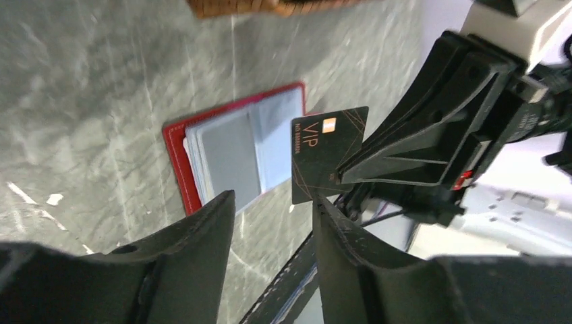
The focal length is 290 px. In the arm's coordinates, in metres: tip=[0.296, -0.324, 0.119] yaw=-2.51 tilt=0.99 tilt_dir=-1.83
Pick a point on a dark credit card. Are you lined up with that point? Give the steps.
Dark credit card: pixel (326, 133)
Spot straight below the gripper: (166, 156)
Gap right in the picture ≈ 0.063 m
Gap up in the picture ≈ 0.022 m
Picture right, in the arm's axes = (cos(yaw), sin(yaw)) = (cos(-2.51), sin(-2.51)) = (-0.807, -0.590)
Picture up, in the arm's axes = (-sin(yaw), cos(yaw)) = (0.590, -0.807)
Move = gap right × picture right + gap up × picture up = 0.063 × (-0.807, -0.590) + 0.022 × (0.590, -0.807) = (-0.038, -0.055) m
New position = tip + move = (0.296, -0.324) + (-0.038, -0.055) = (0.258, -0.379) m
Length of the move = √((-0.038)² + (-0.055)²) = 0.067 m
Lined up (within 0.02 m)? 0.067 ≥ 0.02, so no
